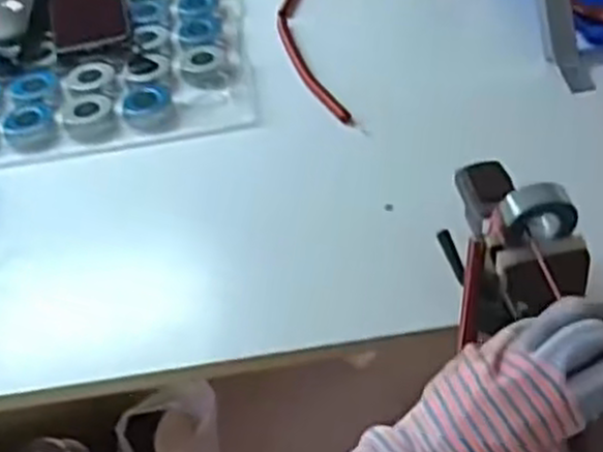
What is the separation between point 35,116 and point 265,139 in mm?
209

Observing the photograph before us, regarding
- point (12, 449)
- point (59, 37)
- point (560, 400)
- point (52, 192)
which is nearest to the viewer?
point (560, 400)

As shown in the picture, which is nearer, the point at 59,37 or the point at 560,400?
the point at 560,400

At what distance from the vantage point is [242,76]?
2.579 ft

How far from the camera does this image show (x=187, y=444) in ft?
3.364

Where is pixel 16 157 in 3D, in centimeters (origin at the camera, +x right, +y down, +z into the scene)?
(-25.0, -5.9, 74.2)

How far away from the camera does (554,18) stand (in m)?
0.738

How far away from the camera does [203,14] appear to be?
2.854 ft

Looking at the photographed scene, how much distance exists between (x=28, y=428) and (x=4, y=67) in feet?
1.508

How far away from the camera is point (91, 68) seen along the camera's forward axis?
2.652 feet

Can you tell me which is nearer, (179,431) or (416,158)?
(416,158)

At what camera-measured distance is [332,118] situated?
754mm

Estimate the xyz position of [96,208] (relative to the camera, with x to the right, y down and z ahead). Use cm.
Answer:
(-18.3, -1.5, 74.8)

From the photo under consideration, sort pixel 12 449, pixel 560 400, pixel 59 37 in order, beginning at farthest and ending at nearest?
pixel 12 449
pixel 59 37
pixel 560 400

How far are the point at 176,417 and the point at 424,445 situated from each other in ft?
2.360

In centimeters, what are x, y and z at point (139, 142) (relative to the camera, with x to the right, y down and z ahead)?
(-14.6, -7.5, 75.3)

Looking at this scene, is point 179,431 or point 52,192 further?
point 179,431

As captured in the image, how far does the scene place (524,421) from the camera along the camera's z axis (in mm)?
354

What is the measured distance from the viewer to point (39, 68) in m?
0.818

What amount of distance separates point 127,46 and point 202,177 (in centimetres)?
16.9

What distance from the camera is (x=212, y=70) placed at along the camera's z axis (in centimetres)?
79.6

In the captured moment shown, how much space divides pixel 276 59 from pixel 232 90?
0.063 meters

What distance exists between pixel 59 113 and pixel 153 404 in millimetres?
453
